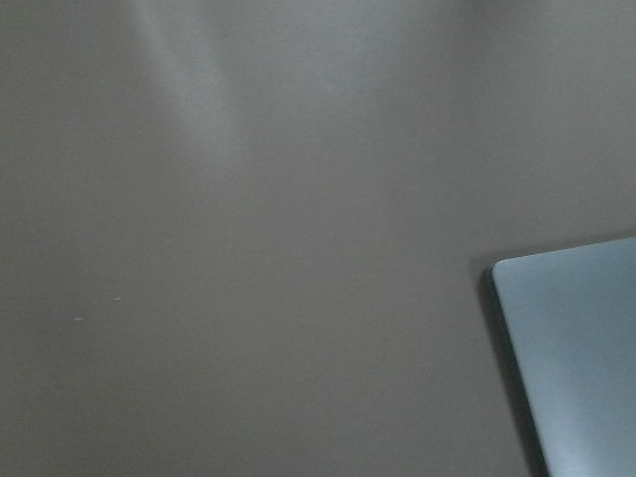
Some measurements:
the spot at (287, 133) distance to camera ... 15 inches
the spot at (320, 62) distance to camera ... 15 inches
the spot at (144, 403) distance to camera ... 12 inches
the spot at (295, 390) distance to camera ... 13 inches
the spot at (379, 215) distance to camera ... 15 inches
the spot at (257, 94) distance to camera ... 15 inches
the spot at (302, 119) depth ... 15 inches
